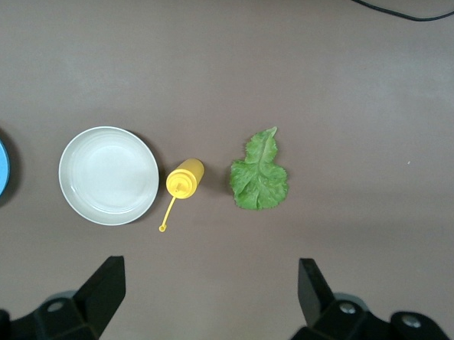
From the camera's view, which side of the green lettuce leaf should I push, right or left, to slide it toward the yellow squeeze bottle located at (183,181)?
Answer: right
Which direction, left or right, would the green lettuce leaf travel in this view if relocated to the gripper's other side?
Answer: left
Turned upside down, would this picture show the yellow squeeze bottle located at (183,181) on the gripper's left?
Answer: no
